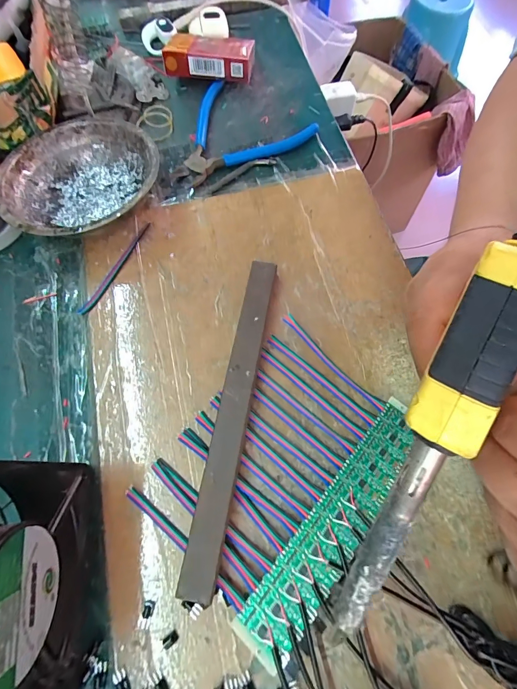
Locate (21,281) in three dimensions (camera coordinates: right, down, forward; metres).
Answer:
(-0.192, -0.055, 0.302)

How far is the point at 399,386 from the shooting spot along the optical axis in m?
0.257

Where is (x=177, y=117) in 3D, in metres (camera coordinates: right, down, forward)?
(-0.085, -0.245, 0.366)

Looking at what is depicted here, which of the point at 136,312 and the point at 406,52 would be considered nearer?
the point at 136,312

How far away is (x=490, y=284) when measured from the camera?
0.412 feet

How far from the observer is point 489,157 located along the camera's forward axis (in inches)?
10.06

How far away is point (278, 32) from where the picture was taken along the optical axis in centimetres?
39.8

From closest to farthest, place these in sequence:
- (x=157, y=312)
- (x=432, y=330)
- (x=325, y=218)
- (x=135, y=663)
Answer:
(x=432, y=330)
(x=135, y=663)
(x=157, y=312)
(x=325, y=218)

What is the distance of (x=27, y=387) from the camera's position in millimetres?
272

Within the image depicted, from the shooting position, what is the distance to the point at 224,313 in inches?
11.05

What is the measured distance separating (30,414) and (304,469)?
0.637 ft

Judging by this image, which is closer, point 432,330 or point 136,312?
point 432,330

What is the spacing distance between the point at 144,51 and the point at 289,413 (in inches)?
17.60

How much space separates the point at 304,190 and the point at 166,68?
0.204 m

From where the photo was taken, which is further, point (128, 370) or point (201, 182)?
point (201, 182)

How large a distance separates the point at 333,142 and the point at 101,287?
260mm

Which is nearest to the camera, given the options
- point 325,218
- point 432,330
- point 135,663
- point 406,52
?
point 432,330

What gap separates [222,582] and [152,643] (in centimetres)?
4.7

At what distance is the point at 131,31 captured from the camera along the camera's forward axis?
0.396m

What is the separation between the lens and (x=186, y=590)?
209 millimetres

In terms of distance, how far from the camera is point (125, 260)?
0.979 feet

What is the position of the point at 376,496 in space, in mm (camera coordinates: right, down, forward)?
(76, 93, 229)

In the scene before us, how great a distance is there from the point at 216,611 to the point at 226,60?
1.501 feet
